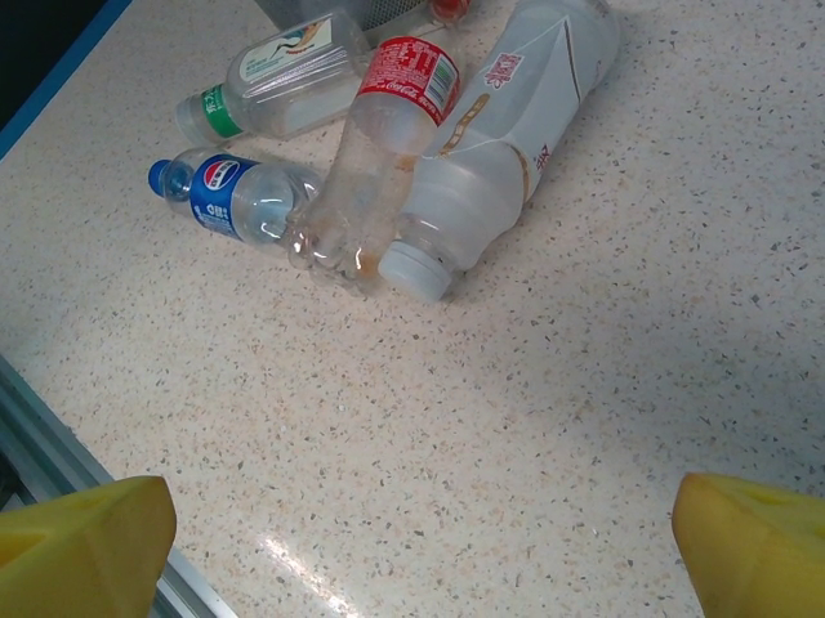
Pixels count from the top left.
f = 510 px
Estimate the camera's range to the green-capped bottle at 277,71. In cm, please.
Approx. 35.8 cm
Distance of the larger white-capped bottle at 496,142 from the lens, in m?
Approx. 0.266 m
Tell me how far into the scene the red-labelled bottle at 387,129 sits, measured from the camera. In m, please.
Approx. 0.315 m
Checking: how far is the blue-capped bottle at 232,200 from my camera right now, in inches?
Approx. 12.7 in
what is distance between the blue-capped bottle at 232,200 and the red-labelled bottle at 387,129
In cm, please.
Approx. 10.8 cm
